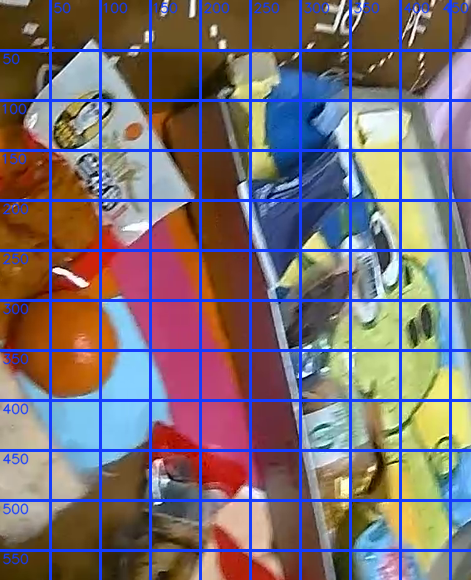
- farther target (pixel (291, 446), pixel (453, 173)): Pixel (453, 173).
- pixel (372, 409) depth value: 0.354 m.
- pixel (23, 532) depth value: 0.180 m.
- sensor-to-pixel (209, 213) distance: 0.268 m.
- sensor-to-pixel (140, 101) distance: 0.252 m.
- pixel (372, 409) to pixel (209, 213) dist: 0.164 m.
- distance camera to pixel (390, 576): 0.314 m.
